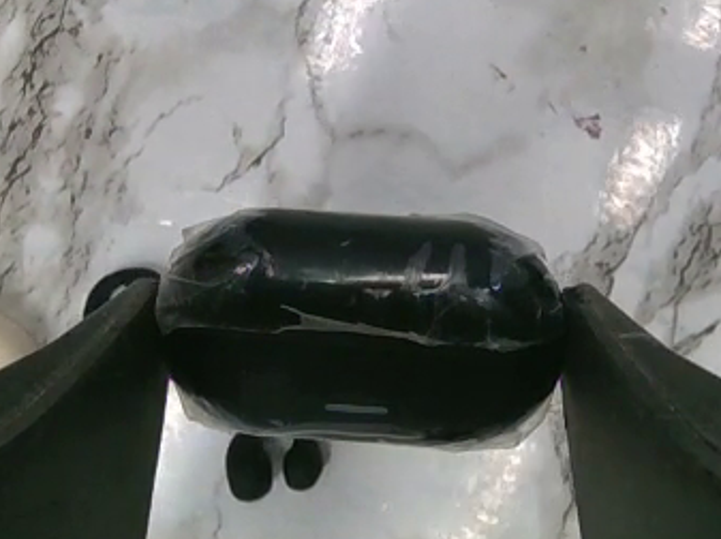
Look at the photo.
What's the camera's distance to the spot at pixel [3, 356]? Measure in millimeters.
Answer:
229 mm
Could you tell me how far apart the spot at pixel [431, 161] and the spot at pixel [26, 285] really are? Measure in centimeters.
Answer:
12.2 cm
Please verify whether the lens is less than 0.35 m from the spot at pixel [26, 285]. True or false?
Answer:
True
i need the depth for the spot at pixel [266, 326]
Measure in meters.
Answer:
0.129 m
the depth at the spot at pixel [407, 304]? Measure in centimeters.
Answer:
12.6 cm
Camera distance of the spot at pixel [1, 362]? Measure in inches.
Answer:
9.0 in
